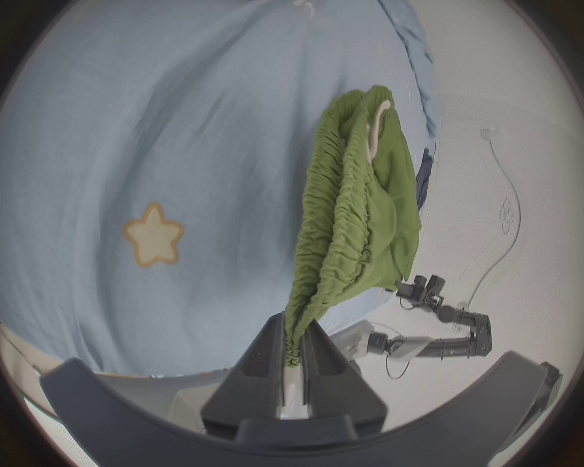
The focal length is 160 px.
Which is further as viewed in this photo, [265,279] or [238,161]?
[265,279]

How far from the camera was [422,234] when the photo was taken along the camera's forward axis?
78.7 centimetres

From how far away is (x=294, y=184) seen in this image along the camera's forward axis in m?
0.130

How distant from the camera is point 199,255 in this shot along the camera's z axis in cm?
9.5

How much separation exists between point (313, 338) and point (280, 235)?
0.088 m

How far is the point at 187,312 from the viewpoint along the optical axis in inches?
3.84

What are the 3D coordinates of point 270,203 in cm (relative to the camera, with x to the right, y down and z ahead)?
(-1.7, -2.4, 12.1)

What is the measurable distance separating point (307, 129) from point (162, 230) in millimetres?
133

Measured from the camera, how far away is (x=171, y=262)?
0.273 feet

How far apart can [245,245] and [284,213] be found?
42 mm

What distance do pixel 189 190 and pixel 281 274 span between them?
10.7 cm

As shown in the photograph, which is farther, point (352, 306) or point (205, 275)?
point (352, 306)

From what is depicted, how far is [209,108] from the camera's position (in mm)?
71

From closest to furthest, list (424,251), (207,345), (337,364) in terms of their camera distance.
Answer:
(337,364)
(207,345)
(424,251)

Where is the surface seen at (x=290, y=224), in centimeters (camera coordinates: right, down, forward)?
(-0.1, -0.8, 14.1)

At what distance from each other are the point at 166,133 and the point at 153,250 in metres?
0.067

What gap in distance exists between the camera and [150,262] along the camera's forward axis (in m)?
0.074

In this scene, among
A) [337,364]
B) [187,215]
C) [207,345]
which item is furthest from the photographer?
[207,345]

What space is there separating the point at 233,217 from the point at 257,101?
0.084 m

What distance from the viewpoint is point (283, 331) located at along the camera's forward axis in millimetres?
71

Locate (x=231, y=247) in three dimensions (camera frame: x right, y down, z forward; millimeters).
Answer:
(-43, 10, 110)

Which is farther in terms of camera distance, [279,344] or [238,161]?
[238,161]

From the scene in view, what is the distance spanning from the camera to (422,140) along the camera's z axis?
0.468m
